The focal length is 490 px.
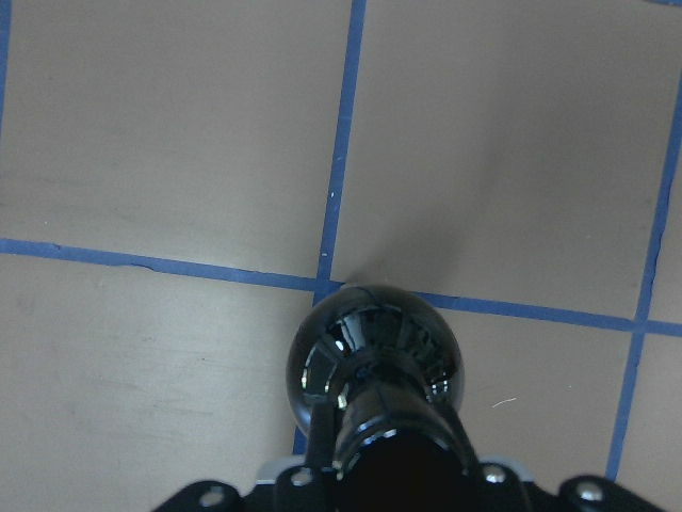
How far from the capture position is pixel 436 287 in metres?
0.362

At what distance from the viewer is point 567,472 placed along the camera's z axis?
1.240ft

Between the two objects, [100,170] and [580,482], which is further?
[100,170]

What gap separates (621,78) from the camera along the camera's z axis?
1.156 feet

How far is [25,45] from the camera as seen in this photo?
338 mm

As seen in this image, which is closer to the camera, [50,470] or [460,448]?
[460,448]

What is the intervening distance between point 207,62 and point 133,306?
0.181m

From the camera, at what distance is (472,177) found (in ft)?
1.167

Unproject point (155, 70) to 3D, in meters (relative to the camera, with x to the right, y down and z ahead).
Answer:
(-0.132, -0.128, 0.342)

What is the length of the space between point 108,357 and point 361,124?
25.0cm

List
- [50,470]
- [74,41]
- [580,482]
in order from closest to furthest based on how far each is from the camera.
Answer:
1. [580,482]
2. [74,41]
3. [50,470]

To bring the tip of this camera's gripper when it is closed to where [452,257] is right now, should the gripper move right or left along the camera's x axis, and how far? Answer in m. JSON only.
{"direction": "right", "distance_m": 0.066}

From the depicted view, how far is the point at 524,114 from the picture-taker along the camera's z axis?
35.3cm

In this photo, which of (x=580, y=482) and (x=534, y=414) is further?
(x=534, y=414)

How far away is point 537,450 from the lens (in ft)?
1.233

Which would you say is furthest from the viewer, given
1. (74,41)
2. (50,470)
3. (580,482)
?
(50,470)

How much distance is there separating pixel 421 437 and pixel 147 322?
11.54 inches

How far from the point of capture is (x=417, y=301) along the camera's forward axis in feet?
0.672

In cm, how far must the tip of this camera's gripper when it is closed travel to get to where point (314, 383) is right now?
3.5

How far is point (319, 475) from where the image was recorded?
0.116 meters

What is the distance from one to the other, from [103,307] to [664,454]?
17.23 inches

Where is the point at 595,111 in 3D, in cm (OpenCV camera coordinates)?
(17.9, -10.3, 35.4)

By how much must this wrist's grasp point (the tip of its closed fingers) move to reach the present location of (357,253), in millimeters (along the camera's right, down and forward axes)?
(-3, -60, 197)

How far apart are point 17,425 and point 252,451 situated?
174 millimetres

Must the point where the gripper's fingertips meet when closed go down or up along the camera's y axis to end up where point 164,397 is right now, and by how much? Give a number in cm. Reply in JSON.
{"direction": "down", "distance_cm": 4.6}

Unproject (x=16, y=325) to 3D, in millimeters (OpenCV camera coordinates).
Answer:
(-238, 51, 355)

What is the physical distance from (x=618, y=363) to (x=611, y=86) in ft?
0.668
